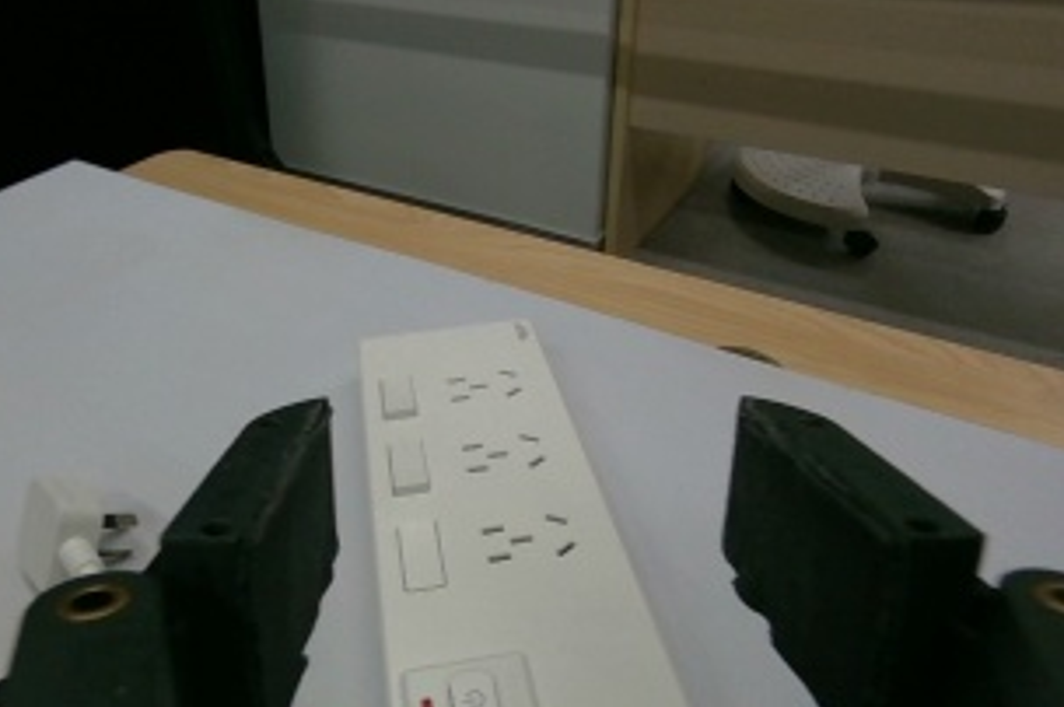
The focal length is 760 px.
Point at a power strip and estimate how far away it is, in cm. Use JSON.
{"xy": [533, 687], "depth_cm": 22.3}
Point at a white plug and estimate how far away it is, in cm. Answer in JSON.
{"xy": [64, 519], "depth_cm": 26.8}
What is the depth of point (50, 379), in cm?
39.3
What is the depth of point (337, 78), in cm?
167.6
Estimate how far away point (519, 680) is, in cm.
22.4
